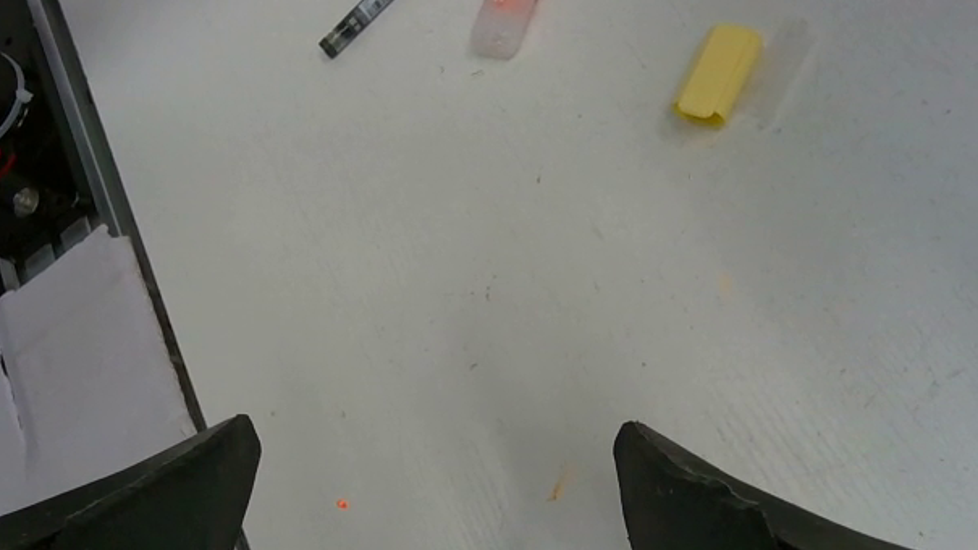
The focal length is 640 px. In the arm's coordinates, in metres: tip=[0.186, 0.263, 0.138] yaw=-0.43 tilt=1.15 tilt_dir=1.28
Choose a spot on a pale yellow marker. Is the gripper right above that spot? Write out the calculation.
Pale yellow marker: pixel (728, 57)
Going straight down, the gripper lands at: (534, 474)
Offset right in the image ≈ 0.088 m
Offset up in the image ≈ 0.164 m
Image right, in the arm's axes = (cos(yaw), sin(yaw)) = (cos(-0.43), sin(-0.43)) = (0.909, -0.417)
Image up, in the arm's axes = (-sin(yaw), cos(yaw)) = (0.417, 0.909)
Move = offset right × image right + offset up × image up = 0.088 × (0.909, -0.417) + 0.164 × (0.417, 0.909) = (0.148, 0.112) m
New position = tip + move = (0.186, 0.263) + (0.148, 0.112) = (0.334, 0.375) m
Distance to move = √(0.148² + 0.112²) = 0.186 m
Lined up (within 0.02 m)? 0.186 ≥ 0.02, so no
